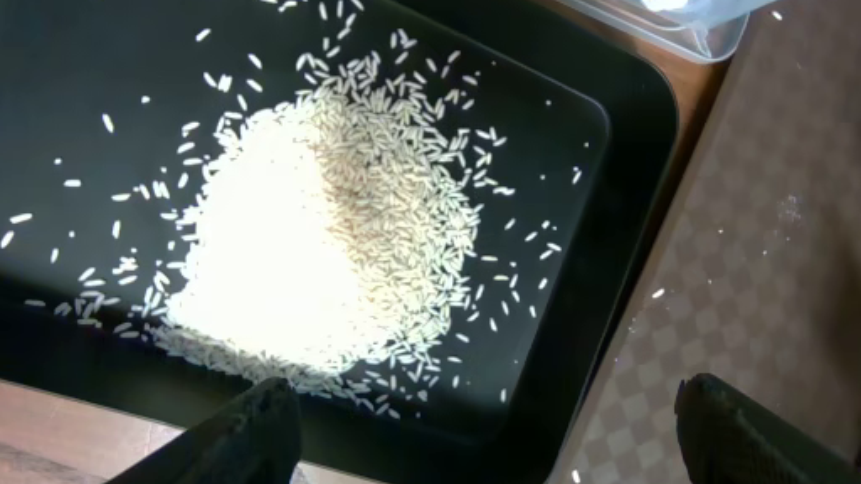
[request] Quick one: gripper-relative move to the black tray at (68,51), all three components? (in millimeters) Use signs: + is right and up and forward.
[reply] [-155, 37, 136]
